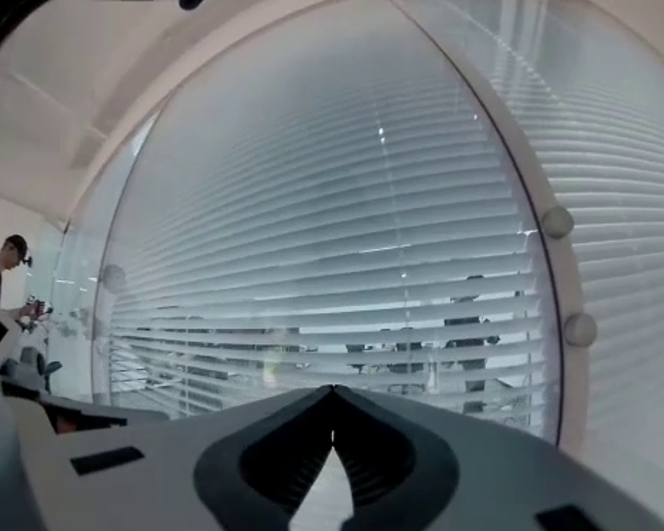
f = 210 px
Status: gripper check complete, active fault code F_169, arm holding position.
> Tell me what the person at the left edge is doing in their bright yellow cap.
The cap is dark, not yellow.
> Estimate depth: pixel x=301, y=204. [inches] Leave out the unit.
10.7
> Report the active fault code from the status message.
The fault code is F_169.
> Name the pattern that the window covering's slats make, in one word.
Stripes
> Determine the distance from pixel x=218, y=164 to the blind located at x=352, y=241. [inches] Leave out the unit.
13.4
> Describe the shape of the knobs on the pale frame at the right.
The knobs are round.
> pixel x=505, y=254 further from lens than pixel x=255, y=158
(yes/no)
No
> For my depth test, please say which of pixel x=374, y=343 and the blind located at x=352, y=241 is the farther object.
blind located at x=352, y=241
